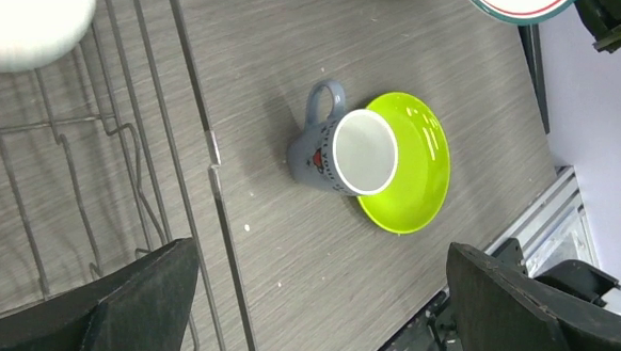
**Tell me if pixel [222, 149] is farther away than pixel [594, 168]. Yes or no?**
No

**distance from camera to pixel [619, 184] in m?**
0.703

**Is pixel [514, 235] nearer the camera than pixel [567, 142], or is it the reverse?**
pixel [514, 235]

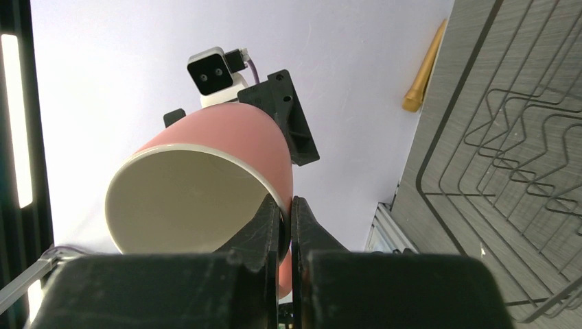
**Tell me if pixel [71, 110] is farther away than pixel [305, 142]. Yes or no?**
Yes

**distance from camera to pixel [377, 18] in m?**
0.715

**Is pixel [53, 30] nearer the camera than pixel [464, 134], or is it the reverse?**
pixel [464, 134]

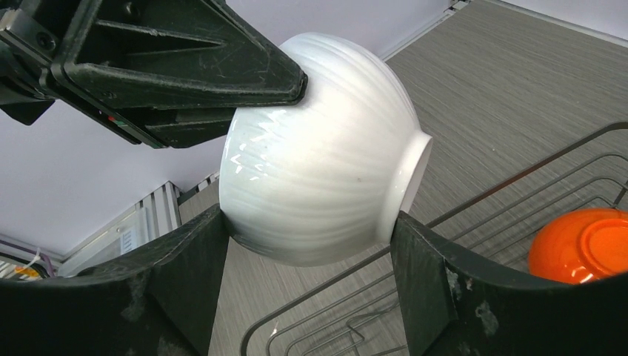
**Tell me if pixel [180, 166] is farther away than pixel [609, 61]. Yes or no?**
Yes

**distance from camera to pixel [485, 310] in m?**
0.065

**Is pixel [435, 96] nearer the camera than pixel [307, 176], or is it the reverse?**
pixel [307, 176]

